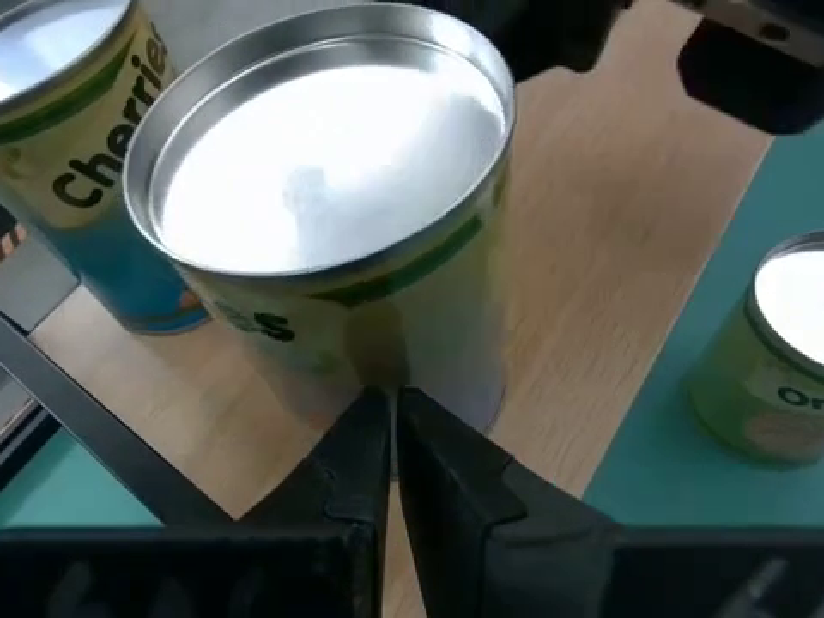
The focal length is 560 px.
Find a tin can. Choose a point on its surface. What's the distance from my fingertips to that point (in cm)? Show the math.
Where the fingertips would meet: pixel (393, 411), depth ≈ 11.0 cm
Tin can: pixel (315, 179), depth ≈ 9.9 cm
Ahead = object depth − fingertip depth = 9.9 − 11.0 = -1.1 cm
Right of the fingertips ≈ -1.5 cm
Down from the fingertips ≈ -4.3 cm
Straight-line distance = √(ahead² + right² + down²) = √((-1.1)² + (-1.5)² + (-4.3)²) = 4.7 cm
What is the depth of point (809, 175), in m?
0.35
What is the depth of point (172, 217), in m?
0.10
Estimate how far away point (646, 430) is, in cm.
28.6
